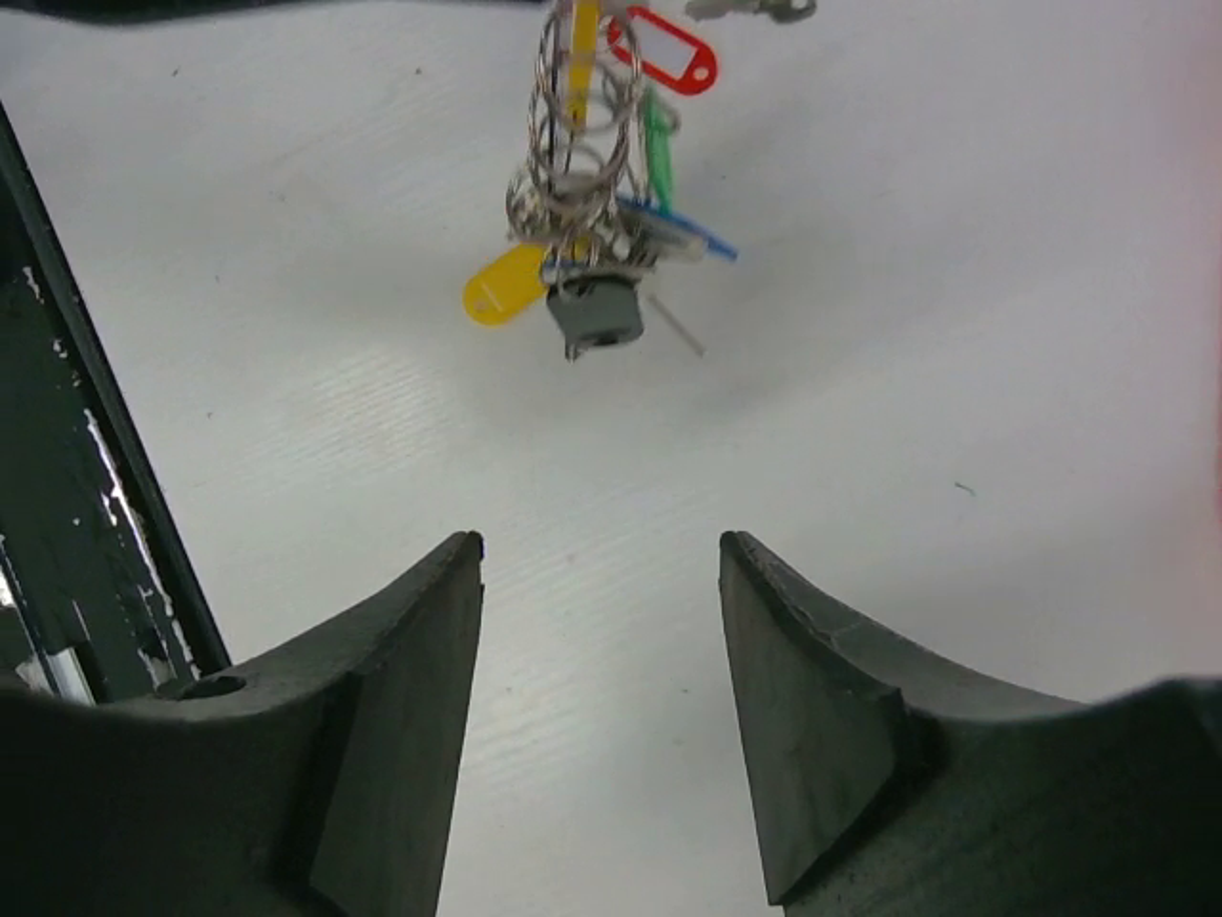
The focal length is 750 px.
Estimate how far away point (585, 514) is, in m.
0.303
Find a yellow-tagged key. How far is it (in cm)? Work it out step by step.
Position in the image: (506, 287)
Edges: (493, 262), (524, 308)
Size in pixels = √((524 − 493)² + (308 − 262)²) = 55 px
Real size ≈ 2.3 cm
Distance from the camera = focal length × real size ÷ size in pixels = 750 × 2.3 ÷ 55 = 31.4 cm
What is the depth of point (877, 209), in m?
0.298
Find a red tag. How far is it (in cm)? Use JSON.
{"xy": [676, 58], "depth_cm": 30.3}
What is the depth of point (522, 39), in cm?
30.8
